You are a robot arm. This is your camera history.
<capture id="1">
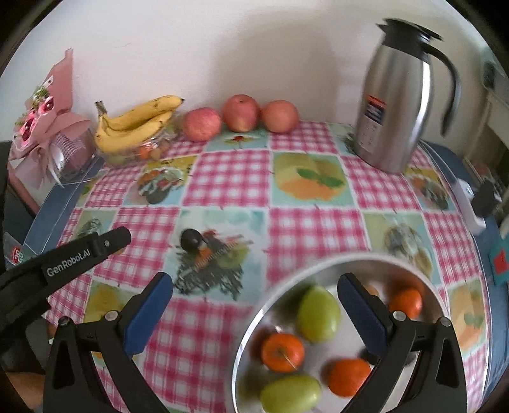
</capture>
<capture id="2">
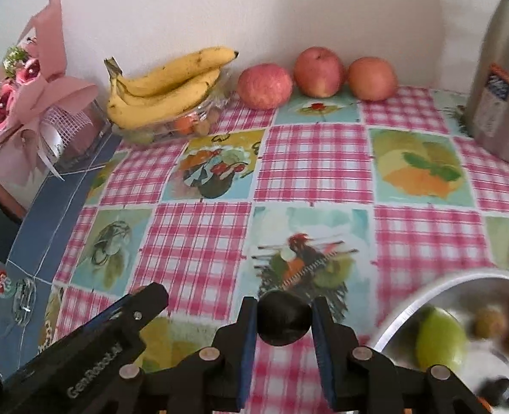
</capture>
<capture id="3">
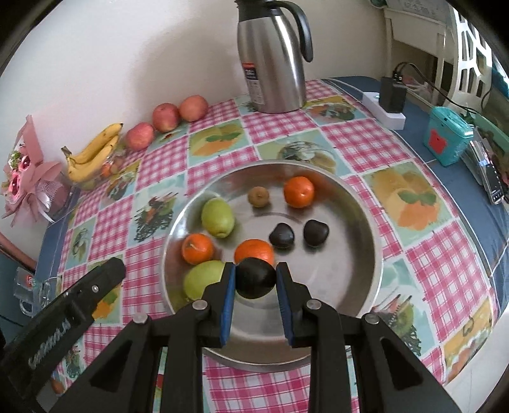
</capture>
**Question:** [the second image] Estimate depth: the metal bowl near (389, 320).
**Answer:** 14.8 centimetres

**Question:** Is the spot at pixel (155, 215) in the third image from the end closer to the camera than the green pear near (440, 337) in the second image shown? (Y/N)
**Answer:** N

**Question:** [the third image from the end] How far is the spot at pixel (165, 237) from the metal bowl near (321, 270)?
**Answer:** 19.2 centimetres

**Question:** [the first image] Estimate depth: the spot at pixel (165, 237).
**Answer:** 23.7 centimetres

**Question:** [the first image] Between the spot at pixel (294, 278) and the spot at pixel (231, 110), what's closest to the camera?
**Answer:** The spot at pixel (294, 278)

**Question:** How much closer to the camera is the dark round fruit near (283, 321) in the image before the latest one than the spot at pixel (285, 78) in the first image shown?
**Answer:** 21.4 centimetres

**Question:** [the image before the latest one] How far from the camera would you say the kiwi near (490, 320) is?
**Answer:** 12.6 centimetres

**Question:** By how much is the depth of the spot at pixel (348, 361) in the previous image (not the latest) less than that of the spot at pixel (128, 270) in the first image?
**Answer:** 14.2 centimetres

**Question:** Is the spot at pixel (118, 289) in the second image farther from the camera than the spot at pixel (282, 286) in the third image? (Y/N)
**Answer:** Y

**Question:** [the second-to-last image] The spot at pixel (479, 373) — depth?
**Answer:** 12.0 centimetres

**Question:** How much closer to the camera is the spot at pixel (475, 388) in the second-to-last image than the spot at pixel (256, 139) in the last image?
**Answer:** 21.1 centimetres

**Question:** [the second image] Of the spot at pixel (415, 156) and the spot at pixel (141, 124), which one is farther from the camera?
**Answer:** The spot at pixel (141, 124)

